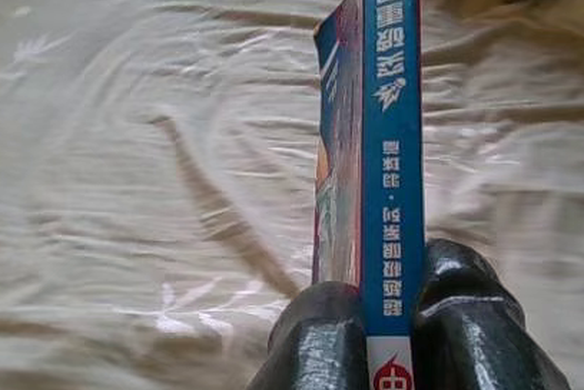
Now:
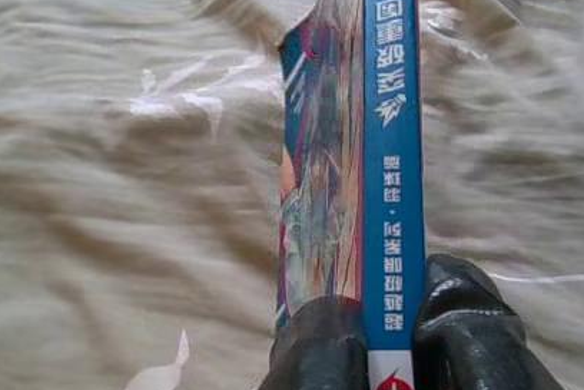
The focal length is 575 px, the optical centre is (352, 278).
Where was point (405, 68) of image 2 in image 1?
moved
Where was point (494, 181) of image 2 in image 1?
out of view
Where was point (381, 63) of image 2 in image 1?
moved
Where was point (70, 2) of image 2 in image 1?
[103, 219]
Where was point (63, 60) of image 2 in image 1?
[98, 272]
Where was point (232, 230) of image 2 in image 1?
out of view
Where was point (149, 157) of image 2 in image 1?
[171, 365]
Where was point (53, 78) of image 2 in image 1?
[89, 287]
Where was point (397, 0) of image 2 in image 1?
moved
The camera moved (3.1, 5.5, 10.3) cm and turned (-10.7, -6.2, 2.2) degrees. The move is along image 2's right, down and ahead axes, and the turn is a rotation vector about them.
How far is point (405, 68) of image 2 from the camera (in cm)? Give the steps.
Same point in image 1: it moved, so can't triangulate
Depth by eye ≈ 10.2 cm
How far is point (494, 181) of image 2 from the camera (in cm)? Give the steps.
Same point in image 1: out of view, so can't triangulate
Depth by eye ≈ 29.4 cm
